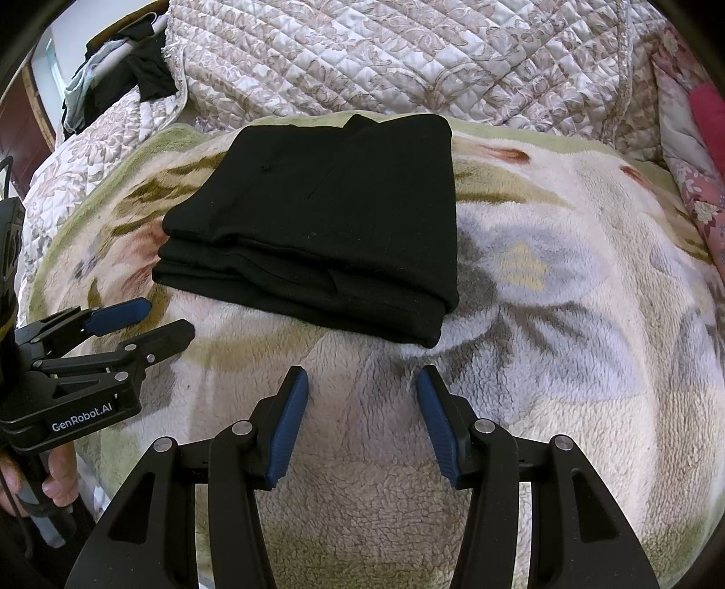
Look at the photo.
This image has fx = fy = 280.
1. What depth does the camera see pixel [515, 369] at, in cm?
Roughly 11.0 cm.
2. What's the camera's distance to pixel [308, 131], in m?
Roughly 0.224 m.
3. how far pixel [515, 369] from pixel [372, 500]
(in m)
Roughly 0.083 m.
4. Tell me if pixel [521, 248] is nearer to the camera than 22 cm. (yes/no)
Yes.
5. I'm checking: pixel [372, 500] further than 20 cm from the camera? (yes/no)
No.
